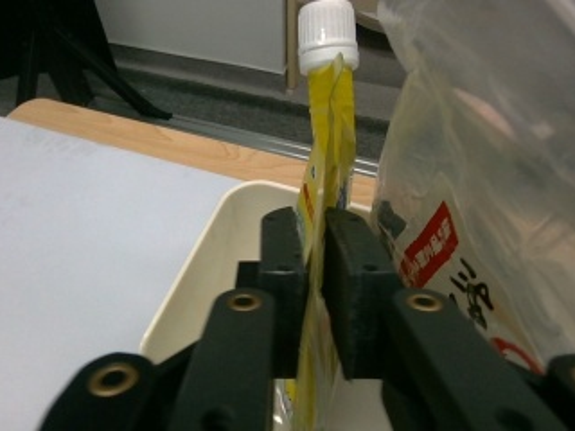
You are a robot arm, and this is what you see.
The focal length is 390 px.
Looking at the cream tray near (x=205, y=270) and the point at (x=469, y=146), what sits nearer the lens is the point at (x=469, y=146).
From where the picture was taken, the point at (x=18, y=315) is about 29 cm away.
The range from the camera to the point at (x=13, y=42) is 121 cm.
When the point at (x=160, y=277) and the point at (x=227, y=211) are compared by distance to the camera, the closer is the point at (x=227, y=211).
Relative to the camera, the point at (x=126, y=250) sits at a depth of 32 cm.
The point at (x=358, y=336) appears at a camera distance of 8 cm.
